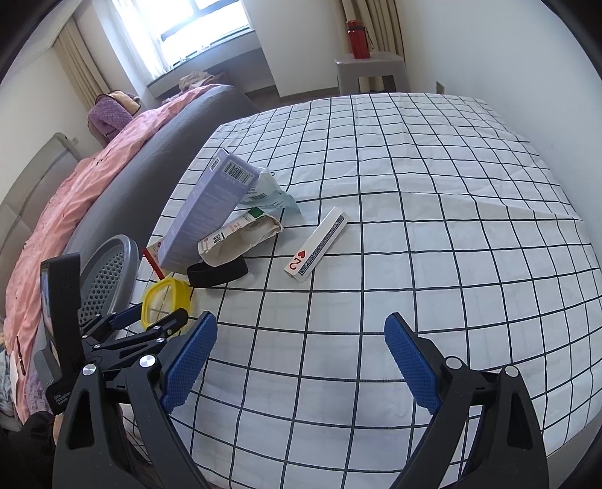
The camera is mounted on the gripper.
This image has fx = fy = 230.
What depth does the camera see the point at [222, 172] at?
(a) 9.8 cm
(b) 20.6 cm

b

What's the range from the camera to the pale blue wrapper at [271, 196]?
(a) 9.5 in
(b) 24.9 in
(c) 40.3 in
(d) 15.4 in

a

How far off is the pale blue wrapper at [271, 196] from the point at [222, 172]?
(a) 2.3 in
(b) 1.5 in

a

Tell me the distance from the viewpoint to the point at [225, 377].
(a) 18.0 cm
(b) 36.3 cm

a

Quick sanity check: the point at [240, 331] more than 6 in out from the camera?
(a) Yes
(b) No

a

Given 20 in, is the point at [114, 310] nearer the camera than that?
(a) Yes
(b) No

a

